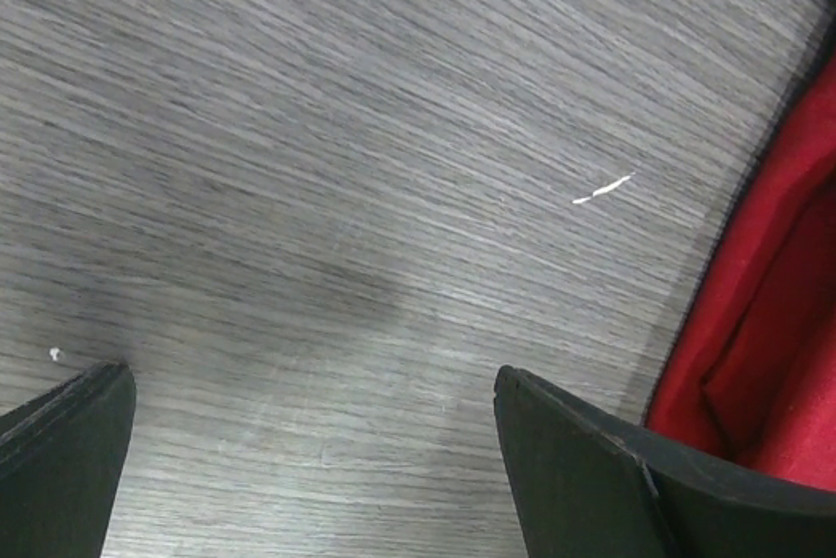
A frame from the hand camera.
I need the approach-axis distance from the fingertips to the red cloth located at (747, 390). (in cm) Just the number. 3
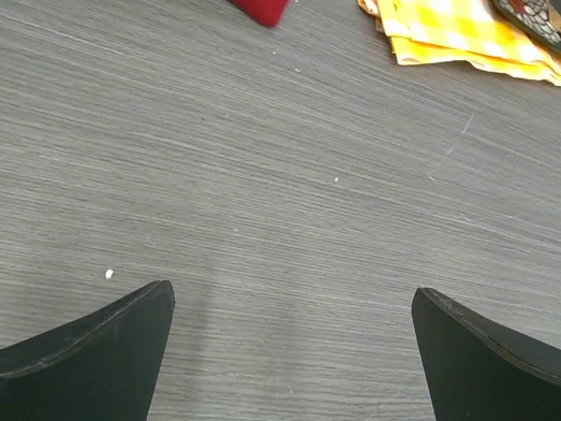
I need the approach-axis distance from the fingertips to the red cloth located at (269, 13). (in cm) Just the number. 25
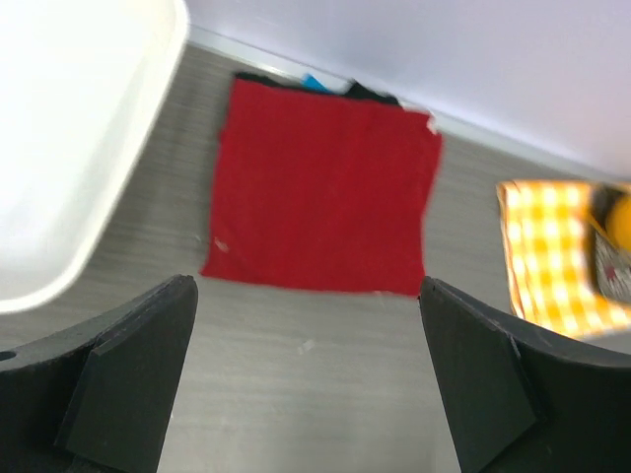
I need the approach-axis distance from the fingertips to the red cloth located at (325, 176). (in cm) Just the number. 25
